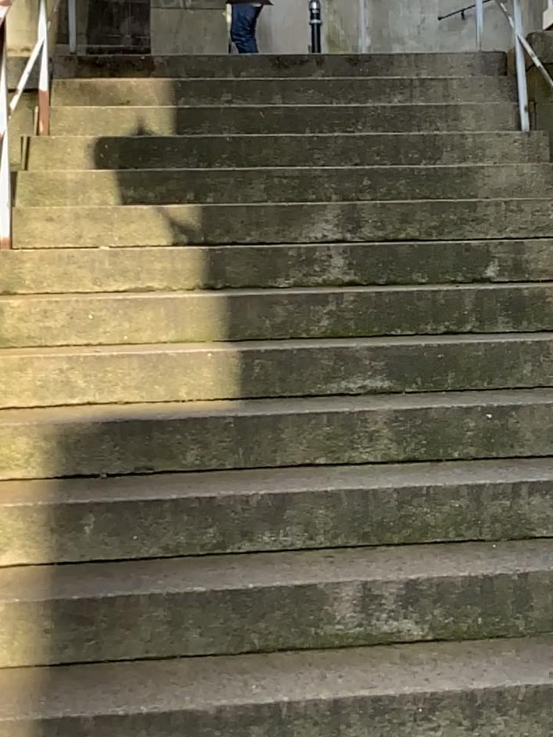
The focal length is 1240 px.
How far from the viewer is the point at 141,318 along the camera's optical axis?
4.32 m

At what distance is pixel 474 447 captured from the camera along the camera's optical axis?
12.1 feet

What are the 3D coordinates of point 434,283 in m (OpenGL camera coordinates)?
(0.58, 0.31, -4.55)

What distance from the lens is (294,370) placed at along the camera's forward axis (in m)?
4.02

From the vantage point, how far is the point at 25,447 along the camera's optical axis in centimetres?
371

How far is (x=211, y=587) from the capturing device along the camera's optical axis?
3.26m

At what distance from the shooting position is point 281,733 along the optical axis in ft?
9.49

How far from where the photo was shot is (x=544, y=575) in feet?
10.7

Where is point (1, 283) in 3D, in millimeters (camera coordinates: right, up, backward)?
(-981, 308, -4540)

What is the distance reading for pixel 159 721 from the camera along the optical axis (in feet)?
9.60

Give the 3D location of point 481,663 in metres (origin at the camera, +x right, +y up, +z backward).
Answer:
(0.49, -0.70, -3.00)

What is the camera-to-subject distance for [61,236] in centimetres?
485
